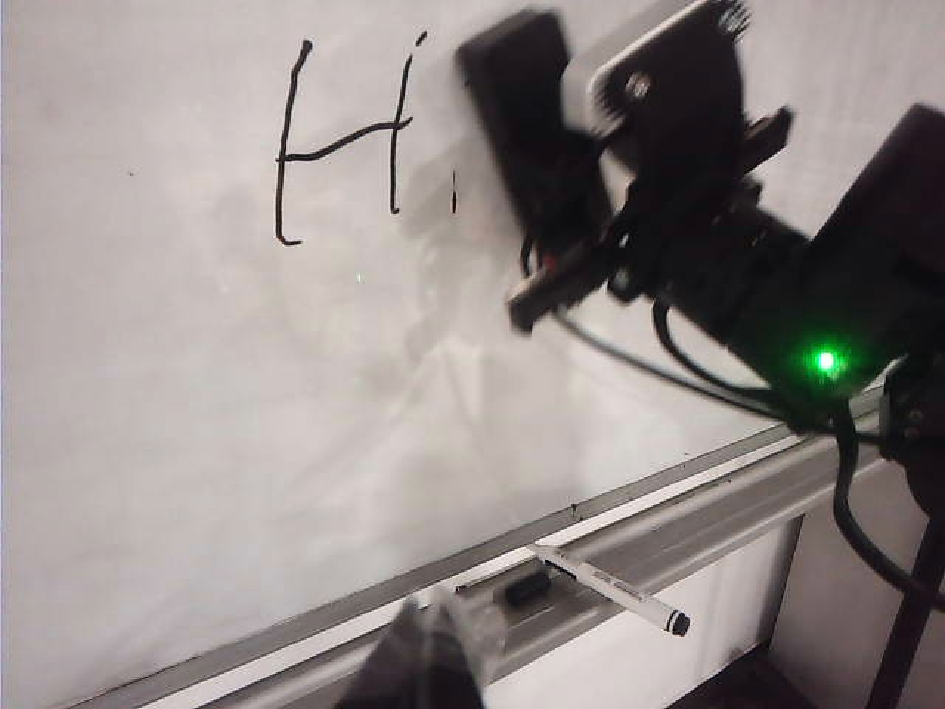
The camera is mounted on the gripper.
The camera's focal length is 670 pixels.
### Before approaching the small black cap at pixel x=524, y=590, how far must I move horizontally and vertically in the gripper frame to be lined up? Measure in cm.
In gripper coordinates, pointing the fingers straight at the small black cap at pixel x=524, y=590 calls for a shift of 3.5cm right and 30.4cm down.

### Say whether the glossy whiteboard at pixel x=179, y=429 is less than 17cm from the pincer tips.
No

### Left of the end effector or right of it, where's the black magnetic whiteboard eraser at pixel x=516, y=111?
Right, judging by the image.

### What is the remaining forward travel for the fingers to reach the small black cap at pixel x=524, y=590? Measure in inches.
Around 11.0in to go.

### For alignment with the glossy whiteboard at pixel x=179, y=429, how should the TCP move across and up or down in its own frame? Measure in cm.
It's 14.2cm left and 11.1cm down in the gripper's frame.

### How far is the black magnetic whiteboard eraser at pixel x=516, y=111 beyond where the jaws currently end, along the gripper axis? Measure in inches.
Approximately 11.6in.

